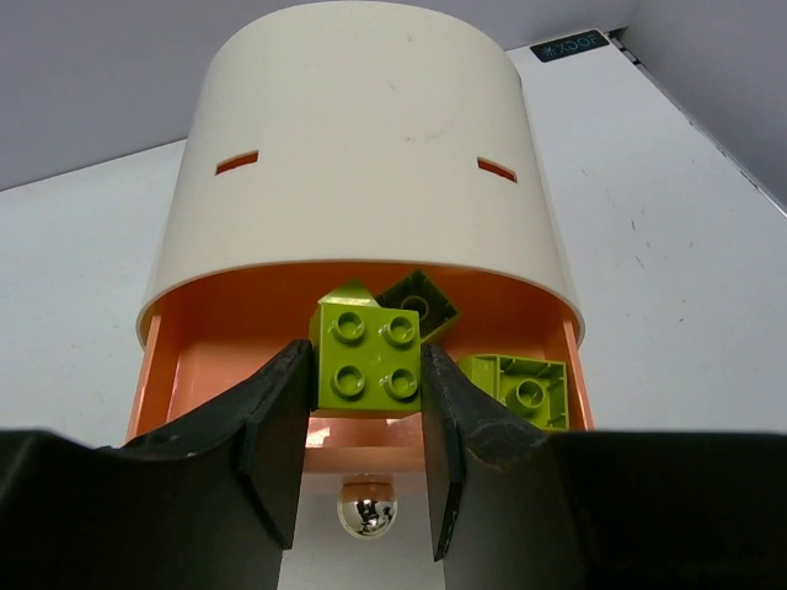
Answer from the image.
Q: left shift needed to align gripper with the green lego at (416, 294)? Return a boolean.
A: False
Q: Check the distance from my fingertips to the green brick at (367, 347). [cm] Answer in a sentence.
A: Distance is 0.6 cm.
Q: How far back from the lens is the green lego at (416, 294) in cm? Tell me briefly.
A: Close to 23.0 cm.
